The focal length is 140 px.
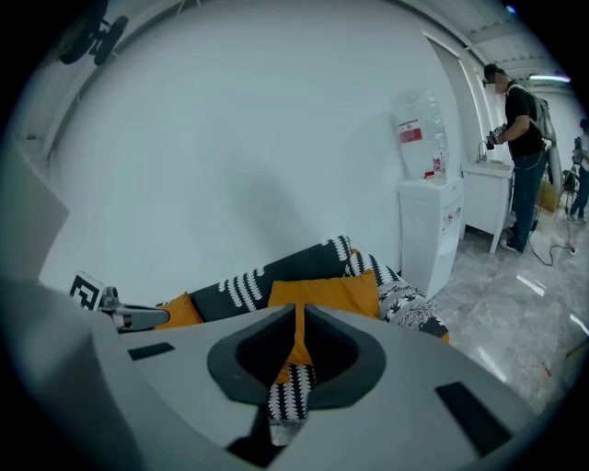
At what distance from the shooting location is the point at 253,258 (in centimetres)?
76.7

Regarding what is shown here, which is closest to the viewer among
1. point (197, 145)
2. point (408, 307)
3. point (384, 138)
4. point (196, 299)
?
point (408, 307)

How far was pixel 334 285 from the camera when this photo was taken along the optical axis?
1.826ft

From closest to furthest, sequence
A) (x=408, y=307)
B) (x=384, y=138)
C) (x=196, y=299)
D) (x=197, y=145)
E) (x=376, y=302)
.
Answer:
(x=408, y=307)
(x=376, y=302)
(x=197, y=145)
(x=384, y=138)
(x=196, y=299)

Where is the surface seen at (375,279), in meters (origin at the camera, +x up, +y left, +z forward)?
(-0.183, -0.334, 0.530)

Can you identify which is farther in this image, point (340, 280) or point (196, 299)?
point (196, 299)

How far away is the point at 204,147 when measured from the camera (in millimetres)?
548

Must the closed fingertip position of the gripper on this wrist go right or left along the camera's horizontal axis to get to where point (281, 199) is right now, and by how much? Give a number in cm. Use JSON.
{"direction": "left", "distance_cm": 6.9}

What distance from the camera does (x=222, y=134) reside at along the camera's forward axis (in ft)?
1.78

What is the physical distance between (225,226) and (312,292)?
1.795ft

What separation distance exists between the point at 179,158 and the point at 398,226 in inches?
54.73

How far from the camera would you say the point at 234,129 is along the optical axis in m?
0.54

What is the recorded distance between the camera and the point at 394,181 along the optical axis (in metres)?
0.73

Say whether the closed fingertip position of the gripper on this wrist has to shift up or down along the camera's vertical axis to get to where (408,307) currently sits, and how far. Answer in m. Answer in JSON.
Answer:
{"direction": "down", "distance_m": 0.190}

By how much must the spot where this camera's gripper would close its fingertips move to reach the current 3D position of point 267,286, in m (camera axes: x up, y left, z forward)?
(-0.232, 0.155, 0.641)

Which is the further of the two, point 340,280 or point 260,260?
point 260,260

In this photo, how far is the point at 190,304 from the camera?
693mm

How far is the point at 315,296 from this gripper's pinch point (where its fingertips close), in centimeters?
49.1

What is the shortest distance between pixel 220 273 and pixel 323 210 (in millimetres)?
713

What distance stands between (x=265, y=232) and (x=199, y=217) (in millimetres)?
372

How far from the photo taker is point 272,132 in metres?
0.58

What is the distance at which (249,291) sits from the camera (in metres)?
0.74

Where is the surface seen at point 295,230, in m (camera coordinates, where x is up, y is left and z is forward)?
(0.030, 0.001, 0.750)

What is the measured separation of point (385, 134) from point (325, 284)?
91.1 cm

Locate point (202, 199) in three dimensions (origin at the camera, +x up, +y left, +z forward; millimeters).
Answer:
(191, 487, 627)

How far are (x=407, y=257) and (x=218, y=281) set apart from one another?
4.304 feet

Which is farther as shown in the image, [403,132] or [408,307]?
[403,132]
